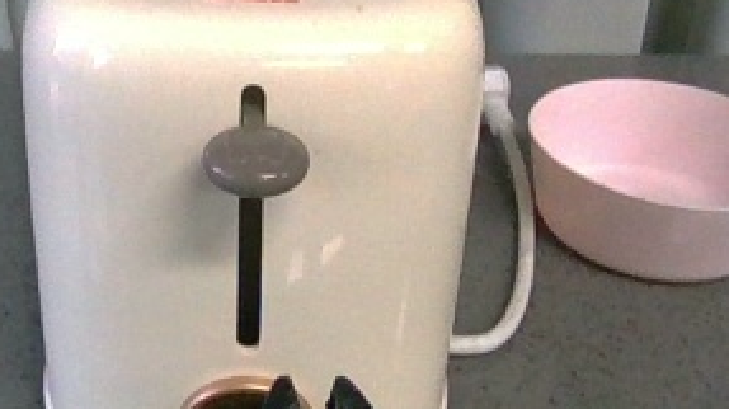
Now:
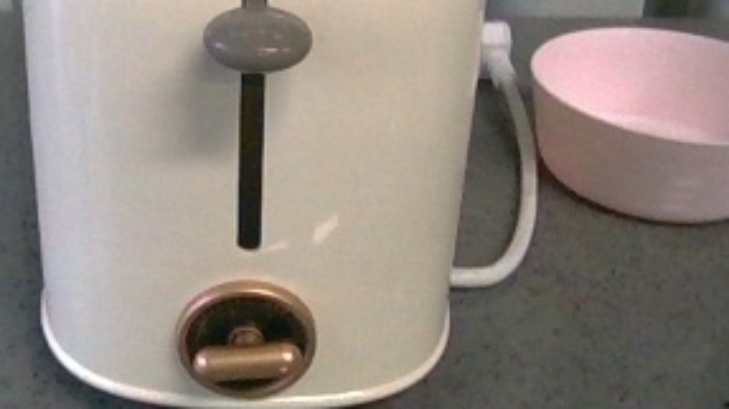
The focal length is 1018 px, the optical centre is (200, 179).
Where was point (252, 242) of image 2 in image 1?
[251, 340]
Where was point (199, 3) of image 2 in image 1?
[198, 117]
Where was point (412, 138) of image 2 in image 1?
[409, 239]
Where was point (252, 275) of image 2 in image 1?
[252, 371]
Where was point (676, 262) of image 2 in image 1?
[673, 325]
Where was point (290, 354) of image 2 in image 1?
out of view
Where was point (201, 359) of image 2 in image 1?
out of view
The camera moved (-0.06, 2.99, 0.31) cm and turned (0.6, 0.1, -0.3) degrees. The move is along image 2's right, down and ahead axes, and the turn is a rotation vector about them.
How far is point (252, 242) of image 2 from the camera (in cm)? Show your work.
In image 1: (251, 340)
Lens distortion: small
Without the rotation = (251, 340) rotated by (-0.6, -0.1, 0.3) degrees = (248, 351)
Parallax in y = 351 - 242 = 109 px
Pixels from centre = 351 - 179 = 172 px
Depth = (focal length * move down - pixels from centre * move ahead) / parallax = (1018 * 2.99 - 172 * 0.31) / 109 = (3043.82 - 53.32) / 109 = 2990.5 / 109 = 27.4 cm
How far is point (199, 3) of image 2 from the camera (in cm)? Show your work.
In image 1: (198, 117)
Lens distortion: small
Without the rotation = (198, 117) rotated by (-0.6, -0.1, 0.3) degrees = (197, 128)
Parallax in y = 128 - 3 = 125 px
Pixels from centre = 128 - 179 = -51 px
Depth = (focal length * move down - pixels from centre * move ahead) / parallax = (1018 * 2.99 - (-51) * 0.31) / 125 = (3043.82 - (-15.81)) / 125 = 3059.63 / 125 = 24.5 cm
